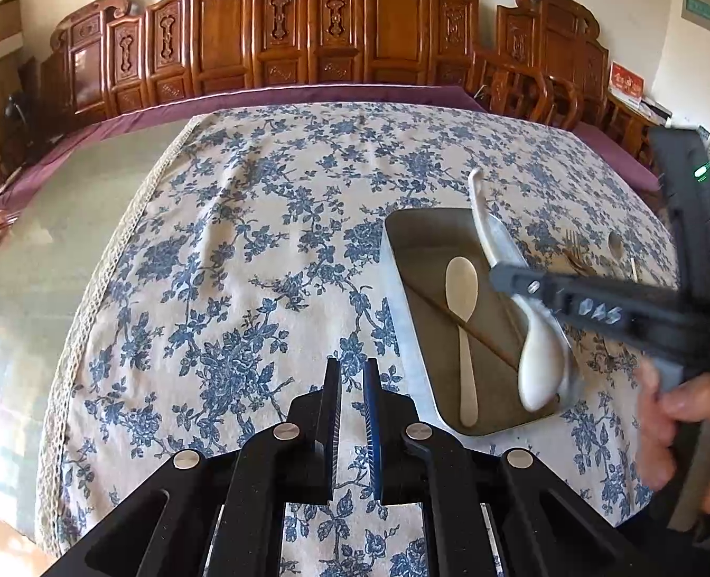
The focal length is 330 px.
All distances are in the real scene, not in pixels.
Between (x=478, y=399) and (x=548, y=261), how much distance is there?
0.21 metres

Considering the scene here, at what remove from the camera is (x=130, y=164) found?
1.533 feet

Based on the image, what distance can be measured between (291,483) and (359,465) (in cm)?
16.0

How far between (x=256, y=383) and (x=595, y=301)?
0.23 m

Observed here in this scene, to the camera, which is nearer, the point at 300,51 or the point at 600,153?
the point at 600,153

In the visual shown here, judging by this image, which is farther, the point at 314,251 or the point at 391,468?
the point at 314,251

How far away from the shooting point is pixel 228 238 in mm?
341

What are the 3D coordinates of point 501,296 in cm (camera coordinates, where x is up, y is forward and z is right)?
(-0.8, 30.4, 14.7)

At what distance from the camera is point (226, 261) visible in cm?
32.1

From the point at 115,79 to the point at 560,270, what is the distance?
171.7 cm

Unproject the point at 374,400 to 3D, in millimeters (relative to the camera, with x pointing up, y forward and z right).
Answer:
(-34, 93, 6)

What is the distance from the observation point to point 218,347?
0.839 feet

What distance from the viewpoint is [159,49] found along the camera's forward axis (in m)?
0.91

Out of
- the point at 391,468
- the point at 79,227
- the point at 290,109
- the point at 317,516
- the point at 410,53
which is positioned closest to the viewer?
the point at 391,468

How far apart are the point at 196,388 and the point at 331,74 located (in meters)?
1.28

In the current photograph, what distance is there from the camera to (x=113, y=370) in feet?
0.75

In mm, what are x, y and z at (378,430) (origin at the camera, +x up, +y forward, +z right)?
(-38, 81, 6)

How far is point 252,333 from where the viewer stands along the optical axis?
26.8 centimetres

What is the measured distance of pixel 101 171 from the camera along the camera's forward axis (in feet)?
1.52

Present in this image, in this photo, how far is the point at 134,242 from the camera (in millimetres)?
335

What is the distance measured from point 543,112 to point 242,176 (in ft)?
2.81

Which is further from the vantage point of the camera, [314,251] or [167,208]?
[167,208]

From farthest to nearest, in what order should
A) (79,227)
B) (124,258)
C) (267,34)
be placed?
(267,34), (79,227), (124,258)
